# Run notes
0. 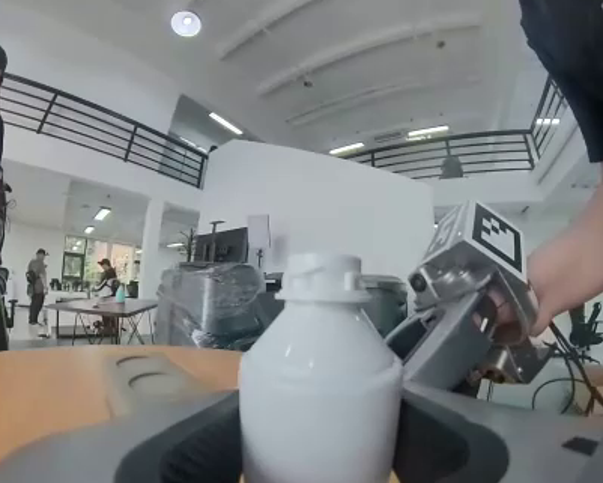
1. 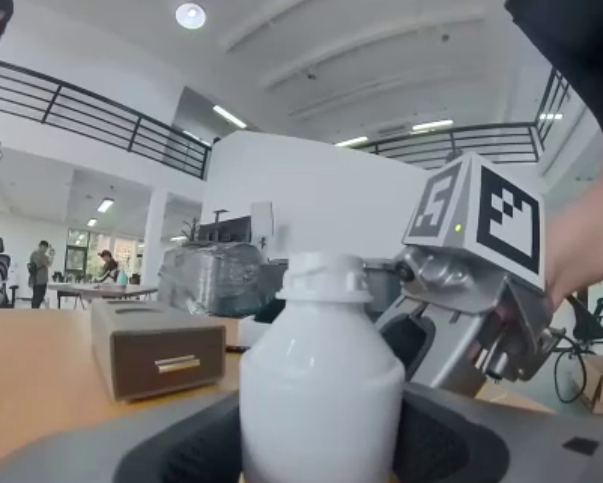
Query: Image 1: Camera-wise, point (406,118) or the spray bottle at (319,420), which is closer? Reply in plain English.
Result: Between the spray bottle at (319,420) and point (406,118), the nearer to the camera turns out to be the spray bottle at (319,420).
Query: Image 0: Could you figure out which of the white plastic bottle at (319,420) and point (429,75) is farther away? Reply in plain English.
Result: Between the white plastic bottle at (319,420) and point (429,75), the one lying at greater depth is point (429,75).
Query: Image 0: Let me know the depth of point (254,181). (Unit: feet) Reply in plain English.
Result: From where the picture was taken, point (254,181) is about 15.6 ft away.
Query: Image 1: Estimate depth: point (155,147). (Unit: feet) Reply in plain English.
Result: Point (155,147) has a depth from the camera of 17.0 ft.
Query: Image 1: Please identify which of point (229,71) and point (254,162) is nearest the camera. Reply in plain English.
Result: Depth-wise, of point (229,71) and point (254,162), the nearer is point (254,162).
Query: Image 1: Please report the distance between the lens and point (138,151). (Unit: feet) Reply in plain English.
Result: Point (138,151) lies at roughly 15.8 ft from the camera.
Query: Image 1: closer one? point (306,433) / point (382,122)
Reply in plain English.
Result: Between point (382,122) and point (306,433), the nearer to the camera turns out to be point (306,433).
